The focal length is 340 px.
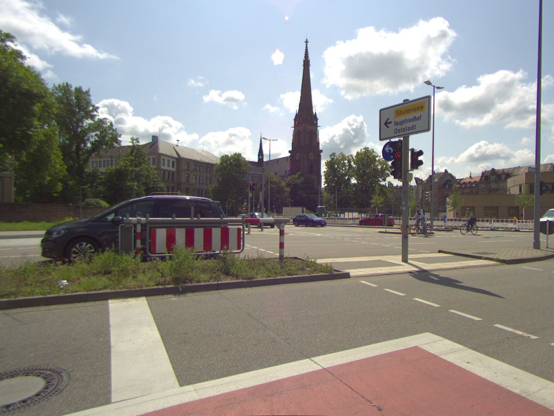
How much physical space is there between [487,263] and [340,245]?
16.8 ft

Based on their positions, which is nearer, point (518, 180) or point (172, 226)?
point (172, 226)

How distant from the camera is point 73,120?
188 ft

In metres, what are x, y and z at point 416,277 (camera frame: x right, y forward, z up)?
(3.07, 7.36, -1.47)

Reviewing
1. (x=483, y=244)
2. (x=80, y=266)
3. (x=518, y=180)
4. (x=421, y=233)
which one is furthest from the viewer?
(x=518, y=180)

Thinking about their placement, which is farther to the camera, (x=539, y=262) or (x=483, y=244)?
(x=483, y=244)

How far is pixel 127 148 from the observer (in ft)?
216

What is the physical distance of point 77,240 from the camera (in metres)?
7.85

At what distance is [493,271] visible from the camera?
8252 millimetres

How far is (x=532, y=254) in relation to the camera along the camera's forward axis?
11.1 meters

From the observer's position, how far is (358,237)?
54.8 ft

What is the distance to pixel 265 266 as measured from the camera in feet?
24.6

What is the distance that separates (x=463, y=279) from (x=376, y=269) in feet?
6.05

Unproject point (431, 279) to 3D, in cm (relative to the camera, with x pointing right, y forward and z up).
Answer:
(337, 728, -148)

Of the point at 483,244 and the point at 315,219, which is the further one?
the point at 315,219

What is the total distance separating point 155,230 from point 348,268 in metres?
4.42

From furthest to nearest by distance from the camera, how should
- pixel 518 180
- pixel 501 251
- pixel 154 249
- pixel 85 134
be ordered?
pixel 85 134 > pixel 518 180 > pixel 501 251 > pixel 154 249

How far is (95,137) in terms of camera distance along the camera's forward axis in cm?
6079

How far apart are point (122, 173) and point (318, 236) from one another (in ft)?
174

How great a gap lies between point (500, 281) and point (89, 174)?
67.5 meters

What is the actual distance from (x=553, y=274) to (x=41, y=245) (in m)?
14.9

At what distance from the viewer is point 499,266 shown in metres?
9.05

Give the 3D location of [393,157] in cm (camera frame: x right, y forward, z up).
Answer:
(339, 981, 140)
